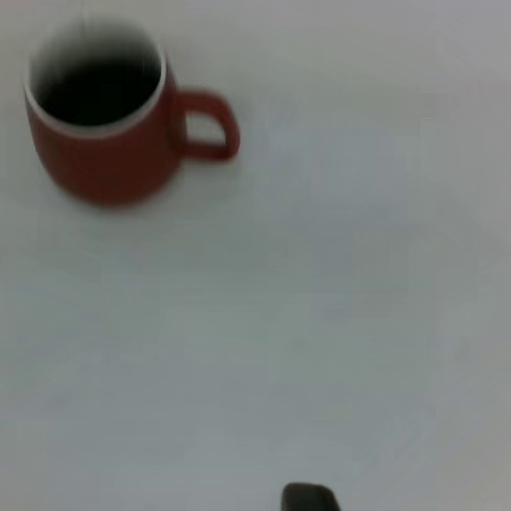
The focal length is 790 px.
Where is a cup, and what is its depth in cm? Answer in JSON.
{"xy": [108, 130], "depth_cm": 44.3}
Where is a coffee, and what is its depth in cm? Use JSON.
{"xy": [96, 93], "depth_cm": 51.4}
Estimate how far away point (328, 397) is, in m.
0.465
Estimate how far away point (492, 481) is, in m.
0.446
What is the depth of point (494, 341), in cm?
47.3
